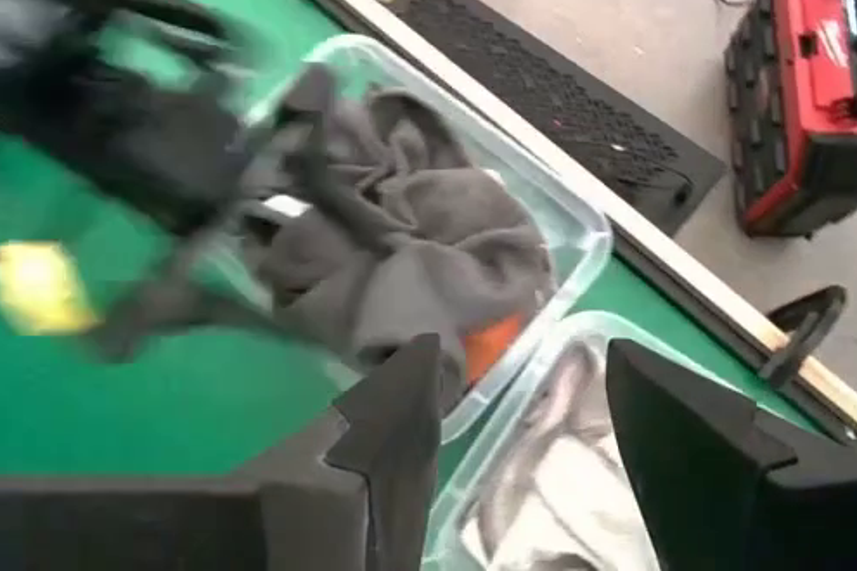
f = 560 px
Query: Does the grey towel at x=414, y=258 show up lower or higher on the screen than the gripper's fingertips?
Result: higher
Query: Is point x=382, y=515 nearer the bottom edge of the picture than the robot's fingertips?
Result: yes
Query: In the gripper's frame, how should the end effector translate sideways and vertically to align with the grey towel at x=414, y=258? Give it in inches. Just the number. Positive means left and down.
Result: (+1.6, +2.0)
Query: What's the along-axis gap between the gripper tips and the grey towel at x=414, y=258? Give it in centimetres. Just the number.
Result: 19.2
